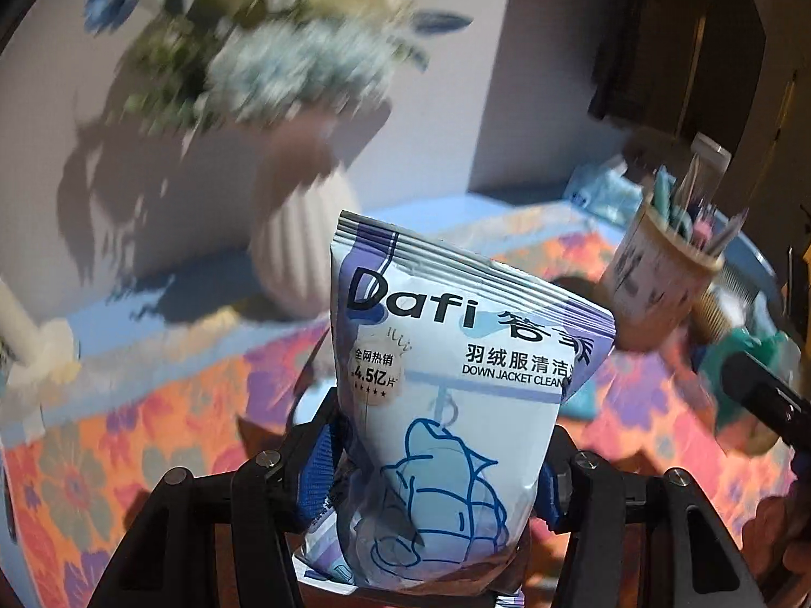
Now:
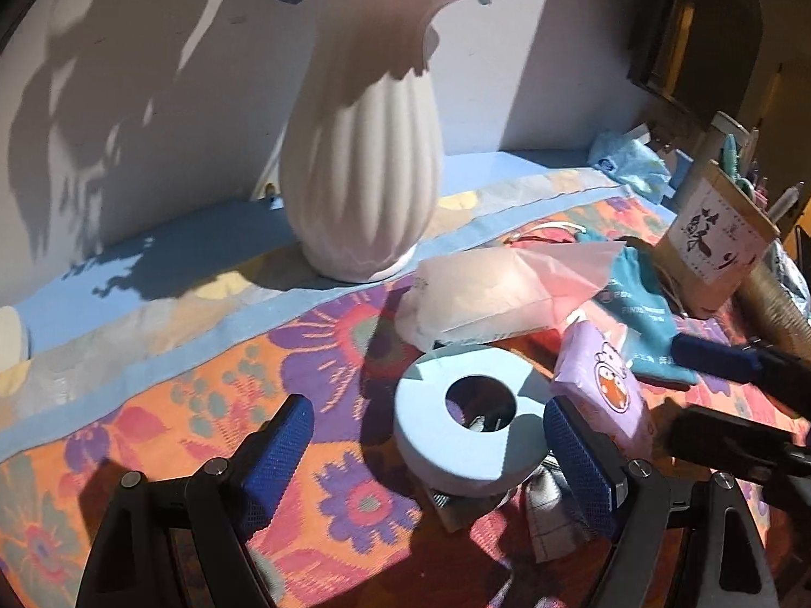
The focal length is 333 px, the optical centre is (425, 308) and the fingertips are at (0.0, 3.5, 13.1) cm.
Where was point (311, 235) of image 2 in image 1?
[270, 290]
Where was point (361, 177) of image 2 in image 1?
[290, 255]
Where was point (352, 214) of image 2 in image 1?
[288, 280]
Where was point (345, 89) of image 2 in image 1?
[274, 198]
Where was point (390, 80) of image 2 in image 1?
[301, 189]
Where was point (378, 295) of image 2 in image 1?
[318, 333]
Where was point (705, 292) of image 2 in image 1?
[634, 331]
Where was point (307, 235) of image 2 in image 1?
[268, 289]
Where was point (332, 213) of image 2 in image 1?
[275, 279]
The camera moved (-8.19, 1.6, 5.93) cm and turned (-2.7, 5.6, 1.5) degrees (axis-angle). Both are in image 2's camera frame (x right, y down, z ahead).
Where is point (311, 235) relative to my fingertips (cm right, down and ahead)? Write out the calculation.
Match in image 1: (270, 290)
Lens distortion: too large to triangulate
Depth by eye ≈ 16.0 cm
Right of the camera ≈ -5.8 cm
Down from the camera ≈ -3.7 cm
Offset = (right, down, depth) − fingertips = (-5.8, -3.7, 16.0) − (0.0, 3.5, 13.1) = (-5.8, -7.2, 2.9) cm
Would the fingertips close on that exact spot? no
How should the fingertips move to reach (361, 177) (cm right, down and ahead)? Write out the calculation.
Match in image 1: (290, 255)
Lens distortion: too large to triangulate
Depth by eye ≈ 13.5 cm
Right of the camera ≈ -2.8 cm
Down from the camera ≈ -5.7 cm
Offset = (right, down, depth) − fingertips = (-2.8, -5.7, 13.5) − (0.0, 3.5, 13.1) = (-2.8, -9.2, 0.4) cm
Would the fingertips close on that exact spot? no
